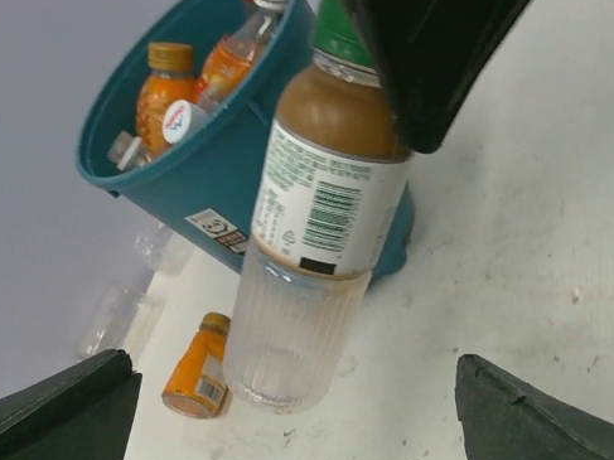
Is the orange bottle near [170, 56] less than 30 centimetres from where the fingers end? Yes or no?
No.
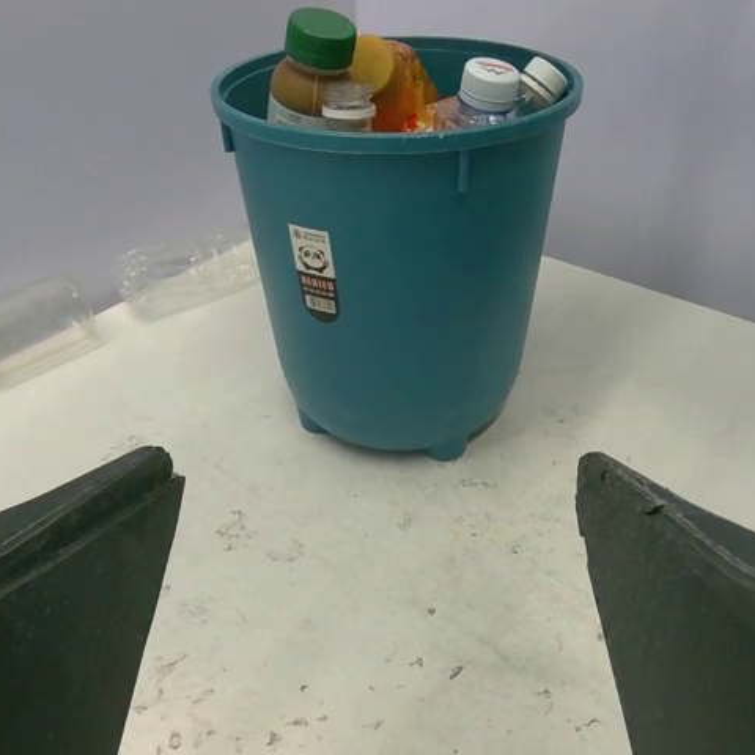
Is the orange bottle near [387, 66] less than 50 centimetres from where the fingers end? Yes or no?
Yes.
